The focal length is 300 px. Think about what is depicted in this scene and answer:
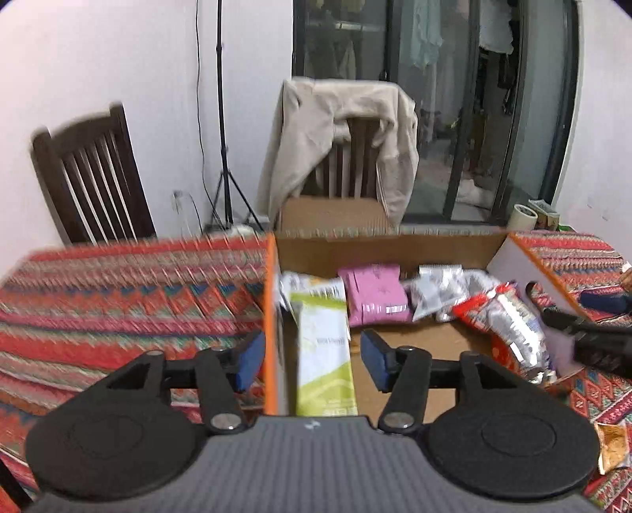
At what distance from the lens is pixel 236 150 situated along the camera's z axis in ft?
4.89

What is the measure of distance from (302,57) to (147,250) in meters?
1.53

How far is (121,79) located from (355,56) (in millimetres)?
1361

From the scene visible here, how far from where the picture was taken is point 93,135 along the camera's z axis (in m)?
0.57

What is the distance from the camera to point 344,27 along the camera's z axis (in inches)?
52.75

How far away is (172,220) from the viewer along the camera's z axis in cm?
123.8

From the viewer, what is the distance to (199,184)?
146.1 centimetres

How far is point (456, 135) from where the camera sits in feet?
5.75

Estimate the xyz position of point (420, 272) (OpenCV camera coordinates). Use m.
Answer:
(0.127, 0.010, 0.334)

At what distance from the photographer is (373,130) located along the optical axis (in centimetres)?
97.7

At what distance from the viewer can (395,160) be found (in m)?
1.02

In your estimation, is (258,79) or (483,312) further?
(258,79)

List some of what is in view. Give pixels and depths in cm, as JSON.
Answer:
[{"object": "box", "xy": [395, 241], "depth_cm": 34.2}, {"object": "green packet", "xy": [324, 355], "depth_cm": 23.5}]

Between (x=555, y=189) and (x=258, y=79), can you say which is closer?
(x=258, y=79)

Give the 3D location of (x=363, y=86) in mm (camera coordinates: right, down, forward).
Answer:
(178, -632, 902)

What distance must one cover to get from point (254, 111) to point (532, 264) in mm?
1503

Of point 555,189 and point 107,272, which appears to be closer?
point 107,272

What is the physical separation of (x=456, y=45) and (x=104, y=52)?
6.442 ft
